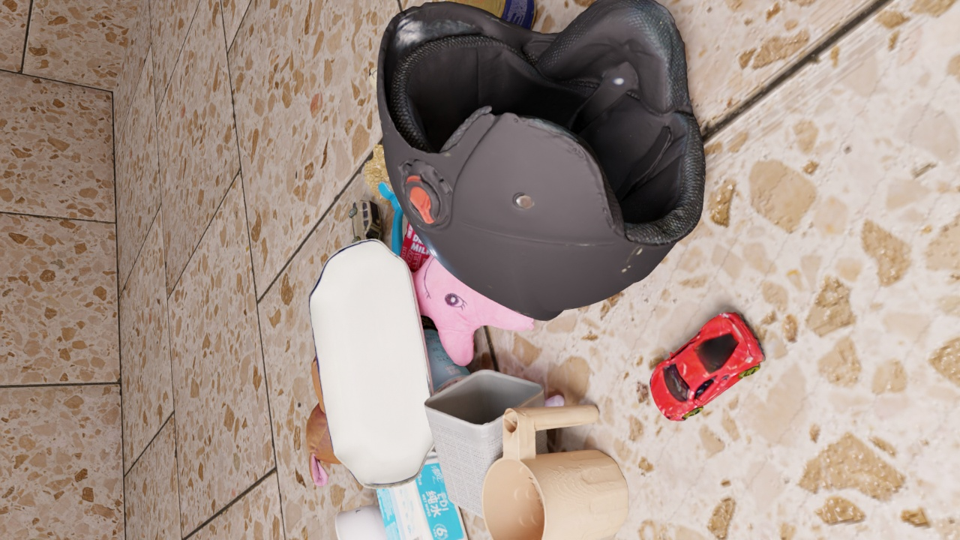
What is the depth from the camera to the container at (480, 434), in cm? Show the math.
Edge pixels: (526, 380), (456, 505)
Real size parallel to the image plane ≈ 14.0 cm
Size in the image = √((526 − 456)² + (505 − 380)²) = 143 px
Focal length ≈ 690 px
Depth = focal length × real size ÷ size in the image = 690 × 14.0 ÷ 143 = 67.6 cm
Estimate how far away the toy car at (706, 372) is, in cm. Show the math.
Edge pixels: (654, 403), (753, 331)
Real size parallel to the image plane ≈ 9.5 cm
Size in the image = √((753 − 654)² + (403 − 331)²) = 122 px
Depth = focal length × real size ÷ size in the image = 690 × 9.5 ÷ 122 = 53.7 cm
